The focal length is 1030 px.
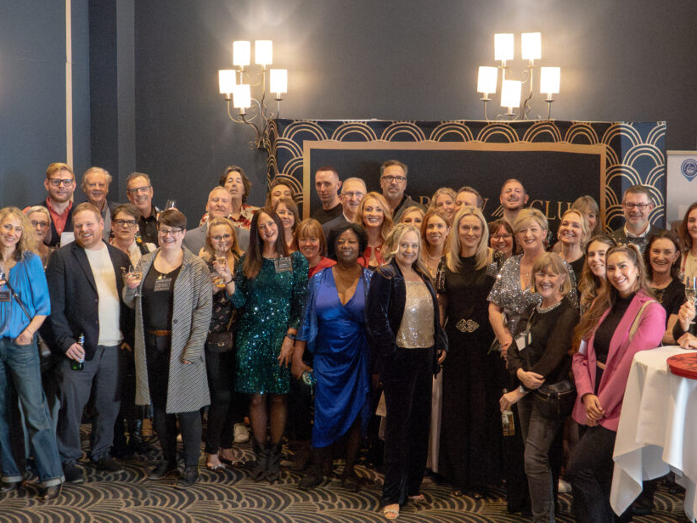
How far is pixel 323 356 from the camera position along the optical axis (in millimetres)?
5305

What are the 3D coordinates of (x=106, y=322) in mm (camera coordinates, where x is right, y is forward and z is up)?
(-1266, 5441, -318)

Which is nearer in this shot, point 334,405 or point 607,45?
point 334,405

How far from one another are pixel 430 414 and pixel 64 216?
291cm

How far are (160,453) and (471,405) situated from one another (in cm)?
189

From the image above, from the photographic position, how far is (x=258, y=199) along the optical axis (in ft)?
30.1

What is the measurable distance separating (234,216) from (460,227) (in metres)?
2.01

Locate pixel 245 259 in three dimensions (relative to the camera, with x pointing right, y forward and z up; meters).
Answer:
(-0.55, 5.52, 0.01)

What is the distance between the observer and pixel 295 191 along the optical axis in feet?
23.4

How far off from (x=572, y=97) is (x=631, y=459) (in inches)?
166

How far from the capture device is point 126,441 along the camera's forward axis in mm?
5967

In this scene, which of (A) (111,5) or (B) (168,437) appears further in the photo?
(A) (111,5)

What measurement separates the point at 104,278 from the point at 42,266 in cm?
32

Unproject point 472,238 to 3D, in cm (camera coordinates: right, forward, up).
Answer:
(62, 514, 12)

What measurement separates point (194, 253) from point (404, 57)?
2.97 m

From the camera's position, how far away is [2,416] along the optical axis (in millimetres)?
5305

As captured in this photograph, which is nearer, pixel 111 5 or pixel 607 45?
pixel 607 45

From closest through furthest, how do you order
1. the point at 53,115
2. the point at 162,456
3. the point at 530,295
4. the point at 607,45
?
the point at 530,295, the point at 162,456, the point at 607,45, the point at 53,115

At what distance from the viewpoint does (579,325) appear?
4.52 m

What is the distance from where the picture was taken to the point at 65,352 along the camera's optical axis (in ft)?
17.5

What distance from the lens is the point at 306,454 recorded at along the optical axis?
5918 millimetres

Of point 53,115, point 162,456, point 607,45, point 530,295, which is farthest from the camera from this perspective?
point 53,115

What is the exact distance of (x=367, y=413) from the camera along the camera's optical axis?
17.7 feet
